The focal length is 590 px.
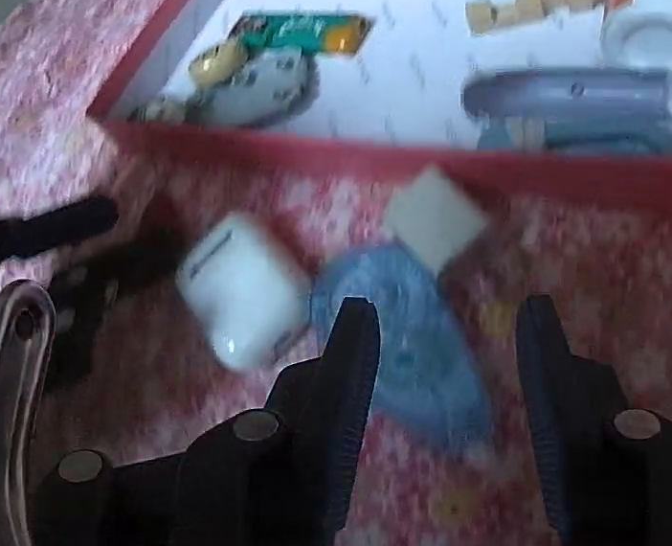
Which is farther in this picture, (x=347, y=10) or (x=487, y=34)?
(x=347, y=10)

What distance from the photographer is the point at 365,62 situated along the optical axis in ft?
0.817

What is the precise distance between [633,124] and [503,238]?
0.058 metres

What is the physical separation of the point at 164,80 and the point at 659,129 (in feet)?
0.843

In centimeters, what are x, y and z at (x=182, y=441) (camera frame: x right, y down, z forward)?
(-5.8, 6.3, 20.7)

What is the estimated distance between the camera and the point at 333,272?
0.197 metres

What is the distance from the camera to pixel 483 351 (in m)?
0.175

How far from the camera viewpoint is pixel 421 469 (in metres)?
0.168

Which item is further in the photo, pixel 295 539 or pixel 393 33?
pixel 393 33

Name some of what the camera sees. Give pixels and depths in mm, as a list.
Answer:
- white earbud case (245, 285): 201 mm
- blue correction tape (421, 334): 174 mm
- small white block (436, 223): 173 mm
- pink-walled box (432, 166): 185 mm

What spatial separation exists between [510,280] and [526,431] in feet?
0.160

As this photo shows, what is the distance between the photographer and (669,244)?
15.9 cm

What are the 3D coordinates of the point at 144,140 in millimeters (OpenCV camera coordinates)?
(-93, -59, 265)

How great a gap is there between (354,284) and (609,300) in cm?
8.0

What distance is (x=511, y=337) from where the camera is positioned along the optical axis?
0.566 feet

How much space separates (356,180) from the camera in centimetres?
22.1

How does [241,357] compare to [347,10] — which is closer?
[241,357]

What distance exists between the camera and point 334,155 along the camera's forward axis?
8.05 inches
